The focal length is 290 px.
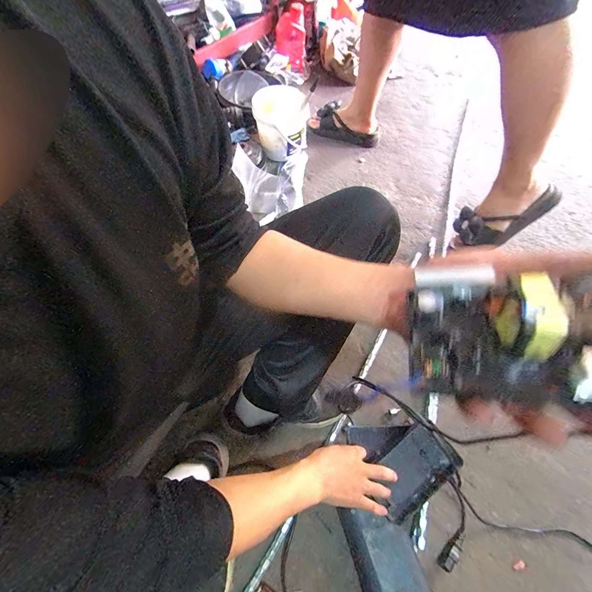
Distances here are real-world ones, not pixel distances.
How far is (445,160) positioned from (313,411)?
0.92m

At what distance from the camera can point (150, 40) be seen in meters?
0.18

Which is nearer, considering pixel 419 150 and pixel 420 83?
pixel 419 150

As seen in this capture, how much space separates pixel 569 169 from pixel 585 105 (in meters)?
0.18

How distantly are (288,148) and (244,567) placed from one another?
3.340 ft

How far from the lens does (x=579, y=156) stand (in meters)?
1.04

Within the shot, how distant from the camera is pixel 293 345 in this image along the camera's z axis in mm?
466

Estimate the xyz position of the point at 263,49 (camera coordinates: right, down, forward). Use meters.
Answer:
(-0.121, -0.916, 1.087)

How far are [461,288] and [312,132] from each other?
994 mm

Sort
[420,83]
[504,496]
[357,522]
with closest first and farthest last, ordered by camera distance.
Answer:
[357,522], [504,496], [420,83]

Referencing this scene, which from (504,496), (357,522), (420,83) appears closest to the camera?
(357,522)

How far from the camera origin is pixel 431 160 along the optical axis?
0.97 m

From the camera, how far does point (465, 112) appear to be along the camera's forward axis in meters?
1.05

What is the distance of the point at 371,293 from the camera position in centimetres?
26.4

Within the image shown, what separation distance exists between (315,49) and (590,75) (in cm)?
90.0

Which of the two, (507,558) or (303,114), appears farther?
(303,114)

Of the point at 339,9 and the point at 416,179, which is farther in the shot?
the point at 339,9

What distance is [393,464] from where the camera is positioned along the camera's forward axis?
1.747 feet

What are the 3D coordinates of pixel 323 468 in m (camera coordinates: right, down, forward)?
(0.042, 0.263, 0.447)

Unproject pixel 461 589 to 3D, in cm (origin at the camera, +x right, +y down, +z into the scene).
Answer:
(28.6, 50.7, 50.5)

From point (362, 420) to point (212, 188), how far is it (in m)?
0.56

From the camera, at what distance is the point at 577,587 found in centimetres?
50.2

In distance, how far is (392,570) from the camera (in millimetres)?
459
